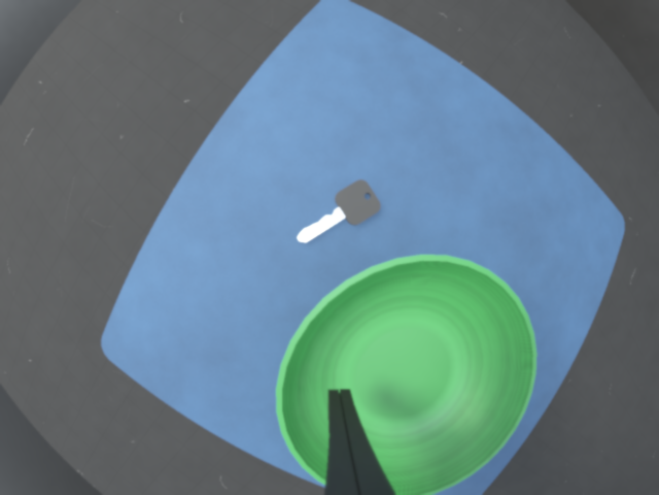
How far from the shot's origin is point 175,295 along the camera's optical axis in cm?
18.4

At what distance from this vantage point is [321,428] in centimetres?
17.1

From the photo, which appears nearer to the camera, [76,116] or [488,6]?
[76,116]

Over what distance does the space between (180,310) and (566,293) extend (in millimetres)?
279

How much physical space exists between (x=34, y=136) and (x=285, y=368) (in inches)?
10.88

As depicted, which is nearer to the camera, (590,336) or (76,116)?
(76,116)

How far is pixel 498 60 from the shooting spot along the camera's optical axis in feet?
0.65

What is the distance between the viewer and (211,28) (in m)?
0.19

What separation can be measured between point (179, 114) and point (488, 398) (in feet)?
0.91

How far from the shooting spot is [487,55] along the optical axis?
199mm

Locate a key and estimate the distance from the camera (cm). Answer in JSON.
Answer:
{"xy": [347, 208], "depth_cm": 18.8}

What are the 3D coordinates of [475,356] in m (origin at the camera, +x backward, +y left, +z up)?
(-0.186, -0.095, -0.071)

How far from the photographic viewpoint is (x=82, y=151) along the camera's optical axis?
0.18 meters

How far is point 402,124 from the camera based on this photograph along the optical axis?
19.3 centimetres

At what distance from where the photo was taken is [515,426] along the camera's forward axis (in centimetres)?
15.6

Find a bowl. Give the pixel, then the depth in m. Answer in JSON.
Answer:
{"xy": [412, 369], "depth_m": 0.188}

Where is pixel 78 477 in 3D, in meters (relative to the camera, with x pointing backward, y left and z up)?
(-0.856, 1.135, -1.042)

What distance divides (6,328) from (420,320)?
0.34 m

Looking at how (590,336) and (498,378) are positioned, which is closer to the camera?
(498,378)
